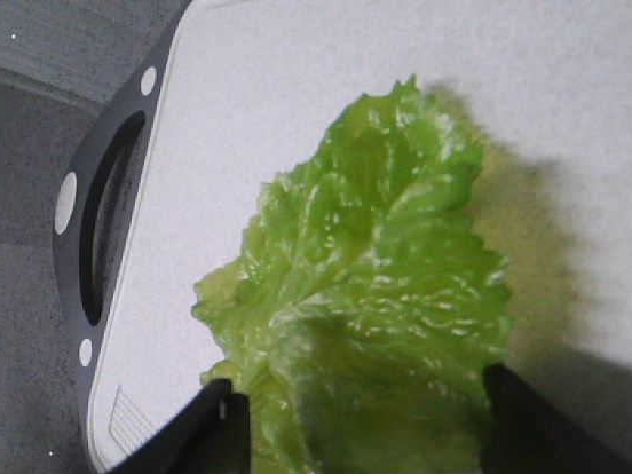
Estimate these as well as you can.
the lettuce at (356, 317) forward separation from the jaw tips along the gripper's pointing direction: 2 centimetres
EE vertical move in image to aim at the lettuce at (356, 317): up
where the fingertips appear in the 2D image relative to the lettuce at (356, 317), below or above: below
